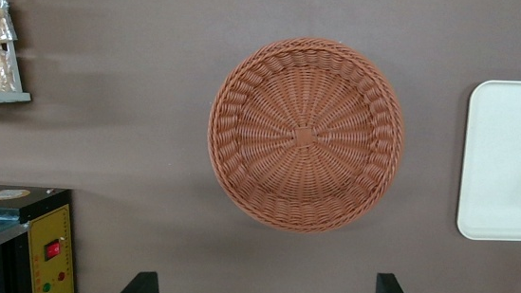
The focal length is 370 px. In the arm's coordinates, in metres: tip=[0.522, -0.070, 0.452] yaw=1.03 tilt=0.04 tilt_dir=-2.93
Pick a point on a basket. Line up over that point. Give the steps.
Basket: at (307, 119)
Where the gripper would land: (295, 155)
Offset right in the picture ≈ 0.019 m
Offset up in the picture ≈ 0.057 m
Picture right, in the arm's axes = (cos(yaw), sin(yaw)) = (cos(1.03), sin(1.03)) = (0.515, 0.857)
Picture up, in the arm's axes = (-sin(yaw), cos(yaw)) = (-0.857, 0.515)
Move = offset right * picture right + offset up * picture up = 0.019 * (0.515, 0.857) + 0.057 * (-0.857, 0.515) = (-0.039, 0.046) m
Goal = tip + move = (0.522, -0.070) + (-0.039, 0.046) = (0.483, -0.024) m
Distance to move = sqrt((-0.039)^2 + 0.046^2) = 0.060 m
Lined up to begin with (within 0.02 m)? 0.060 >= 0.02, so no
